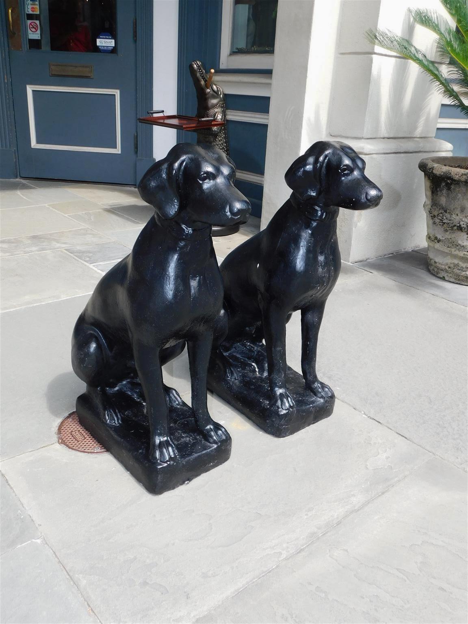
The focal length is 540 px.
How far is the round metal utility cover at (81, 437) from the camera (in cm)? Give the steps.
Edges: (69, 413), (101, 453)
Real size: about 19.7 cm
Apparent size = sqrt((101 - 69)^2 + (453 - 413)^2) = 51 px
Depth = focal length * real size / apparent size = 540 * 19.7 / 51 = 208.6 cm
